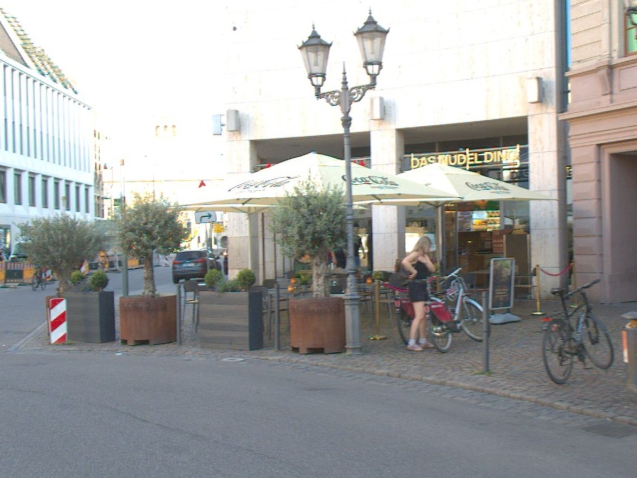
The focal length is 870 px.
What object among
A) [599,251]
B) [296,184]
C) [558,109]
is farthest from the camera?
[558,109]

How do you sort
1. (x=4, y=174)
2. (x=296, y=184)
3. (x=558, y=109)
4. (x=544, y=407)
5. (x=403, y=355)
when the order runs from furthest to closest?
(x=4, y=174) → (x=558, y=109) → (x=296, y=184) → (x=403, y=355) → (x=544, y=407)

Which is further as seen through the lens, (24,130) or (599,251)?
(24,130)

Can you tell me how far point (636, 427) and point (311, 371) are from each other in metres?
4.38

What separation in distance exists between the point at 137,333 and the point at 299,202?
3921mm

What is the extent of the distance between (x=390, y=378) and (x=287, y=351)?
2.58m

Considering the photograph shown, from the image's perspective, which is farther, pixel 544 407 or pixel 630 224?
pixel 630 224

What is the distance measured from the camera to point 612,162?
1850 cm

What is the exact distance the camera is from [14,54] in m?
63.4

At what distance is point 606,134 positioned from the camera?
18.3 m

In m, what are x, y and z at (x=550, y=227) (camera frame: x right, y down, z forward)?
(5.42, -0.25, 20.19)

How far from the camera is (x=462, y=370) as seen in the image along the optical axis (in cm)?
1056

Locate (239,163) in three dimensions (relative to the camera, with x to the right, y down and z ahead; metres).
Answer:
(-2.19, -2.01, 24.76)

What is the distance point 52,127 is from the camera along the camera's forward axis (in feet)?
215

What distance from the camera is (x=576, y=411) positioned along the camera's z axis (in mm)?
8363

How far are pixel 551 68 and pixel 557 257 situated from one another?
4.21m

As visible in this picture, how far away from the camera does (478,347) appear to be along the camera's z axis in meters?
12.4

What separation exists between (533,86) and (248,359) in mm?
10947

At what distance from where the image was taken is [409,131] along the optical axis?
77.0 ft

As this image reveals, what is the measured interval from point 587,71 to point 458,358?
32.2 ft

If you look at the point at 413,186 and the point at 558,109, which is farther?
the point at 558,109

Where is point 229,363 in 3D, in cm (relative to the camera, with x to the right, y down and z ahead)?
(-115, 156, 1154)

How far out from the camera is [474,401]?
29.3ft
